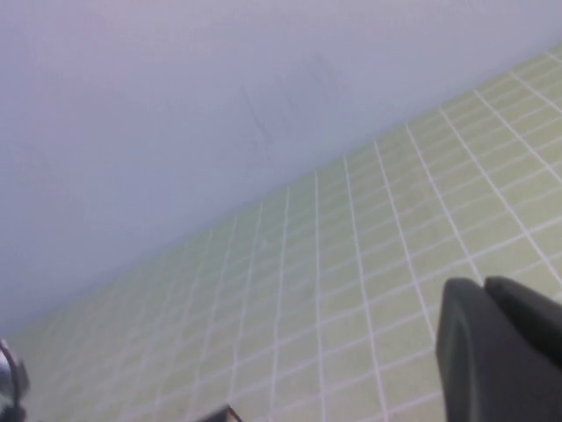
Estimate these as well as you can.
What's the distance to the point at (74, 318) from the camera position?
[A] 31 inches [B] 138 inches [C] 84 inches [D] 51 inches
[A]
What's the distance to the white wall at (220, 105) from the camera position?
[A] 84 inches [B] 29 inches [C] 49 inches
[B]
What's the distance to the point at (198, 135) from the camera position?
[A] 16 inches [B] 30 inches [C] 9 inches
[B]
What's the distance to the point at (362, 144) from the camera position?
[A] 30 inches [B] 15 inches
[A]
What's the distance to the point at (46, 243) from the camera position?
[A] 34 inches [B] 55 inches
[A]
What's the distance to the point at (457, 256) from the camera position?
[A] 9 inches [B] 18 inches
[B]
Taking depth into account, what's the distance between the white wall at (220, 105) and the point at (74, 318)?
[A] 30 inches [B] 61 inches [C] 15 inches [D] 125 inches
[C]
